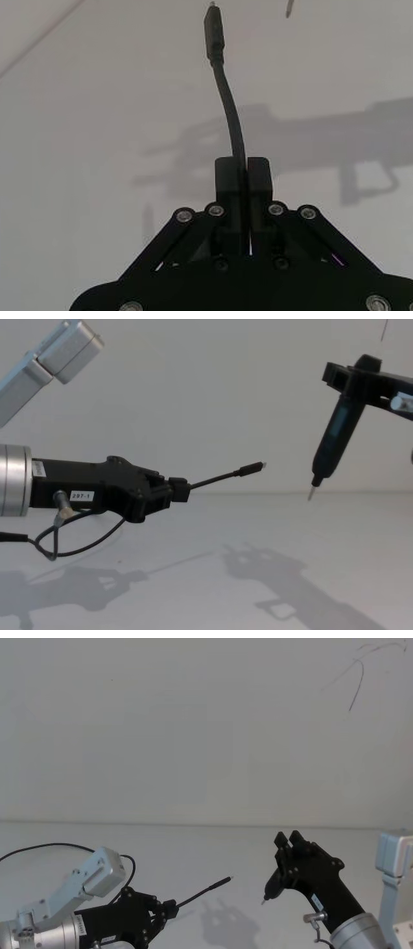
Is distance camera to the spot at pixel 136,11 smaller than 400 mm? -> no
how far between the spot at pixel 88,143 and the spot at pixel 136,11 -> around 300 mm
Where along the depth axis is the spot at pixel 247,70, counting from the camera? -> around 463 mm
